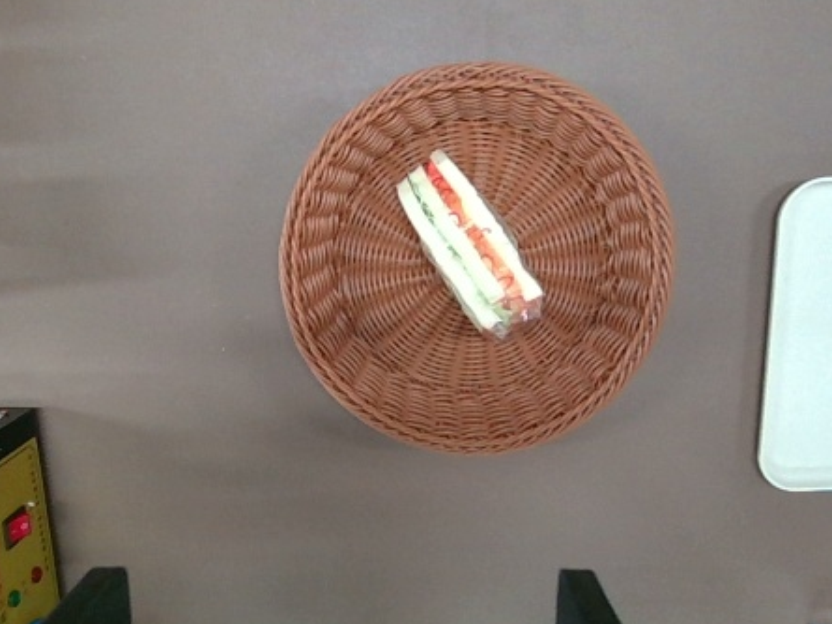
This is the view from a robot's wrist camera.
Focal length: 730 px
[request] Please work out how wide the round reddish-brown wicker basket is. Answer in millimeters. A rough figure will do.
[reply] 293
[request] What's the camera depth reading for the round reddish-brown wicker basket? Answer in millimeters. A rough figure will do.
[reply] 595
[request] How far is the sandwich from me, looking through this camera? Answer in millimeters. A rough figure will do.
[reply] 495
